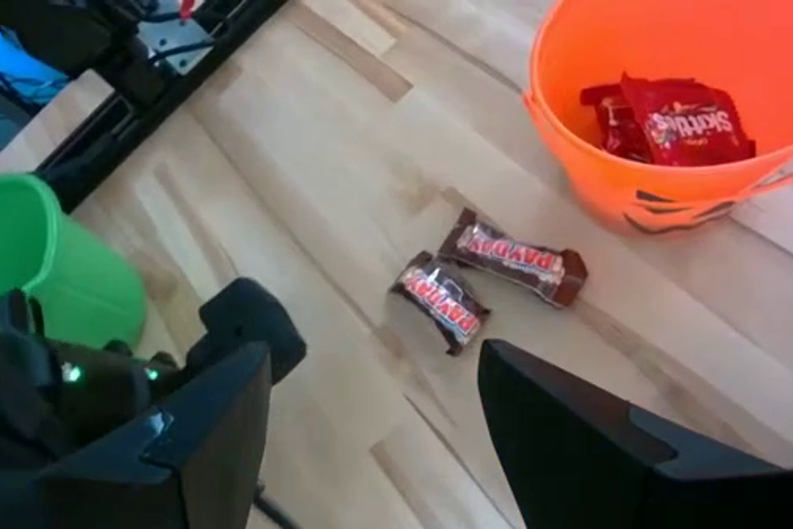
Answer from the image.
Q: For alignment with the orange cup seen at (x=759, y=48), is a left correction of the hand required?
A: No
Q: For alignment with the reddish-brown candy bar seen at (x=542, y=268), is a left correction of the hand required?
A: No
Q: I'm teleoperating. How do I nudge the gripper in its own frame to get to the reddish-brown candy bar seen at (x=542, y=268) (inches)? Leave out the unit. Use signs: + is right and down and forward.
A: 4.6, 2.0, 8.4
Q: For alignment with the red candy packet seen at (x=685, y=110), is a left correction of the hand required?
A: No
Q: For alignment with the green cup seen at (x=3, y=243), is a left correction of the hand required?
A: Yes
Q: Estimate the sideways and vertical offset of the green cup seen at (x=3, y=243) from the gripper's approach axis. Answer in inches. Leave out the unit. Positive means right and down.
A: -11.9, 2.7
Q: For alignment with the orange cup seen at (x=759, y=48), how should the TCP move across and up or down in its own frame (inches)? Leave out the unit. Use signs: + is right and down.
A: 8.9, -3.1
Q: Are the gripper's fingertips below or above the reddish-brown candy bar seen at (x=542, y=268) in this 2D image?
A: Below
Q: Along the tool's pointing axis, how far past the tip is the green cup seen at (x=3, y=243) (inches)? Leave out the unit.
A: 12.9
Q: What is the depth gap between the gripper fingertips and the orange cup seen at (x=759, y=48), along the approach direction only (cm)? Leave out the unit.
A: 21.9
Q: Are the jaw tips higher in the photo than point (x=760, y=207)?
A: No
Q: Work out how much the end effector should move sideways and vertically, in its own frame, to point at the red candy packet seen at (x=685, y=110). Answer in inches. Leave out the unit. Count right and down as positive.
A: 7.8, -1.8
